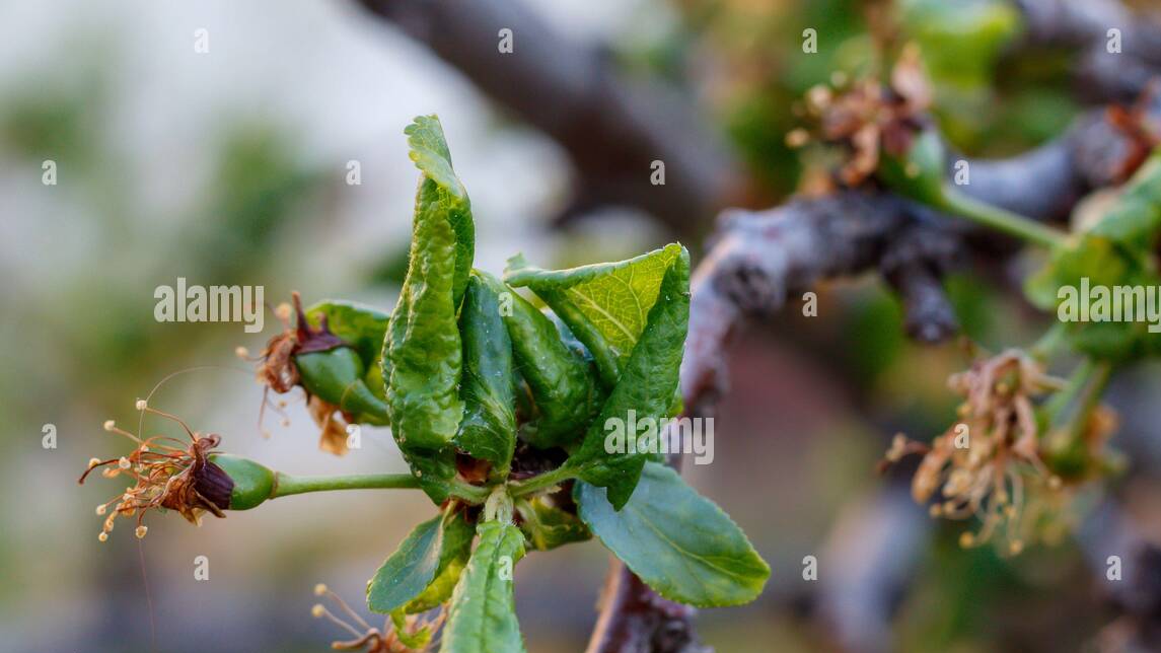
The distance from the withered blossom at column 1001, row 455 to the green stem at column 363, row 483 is 92mm.
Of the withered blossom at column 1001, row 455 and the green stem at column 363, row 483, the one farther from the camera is the withered blossom.
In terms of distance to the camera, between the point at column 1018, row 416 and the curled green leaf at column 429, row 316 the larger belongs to the point at column 1018, row 416.
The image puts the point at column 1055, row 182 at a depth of 291mm.
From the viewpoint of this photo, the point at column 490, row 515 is 174mm away.
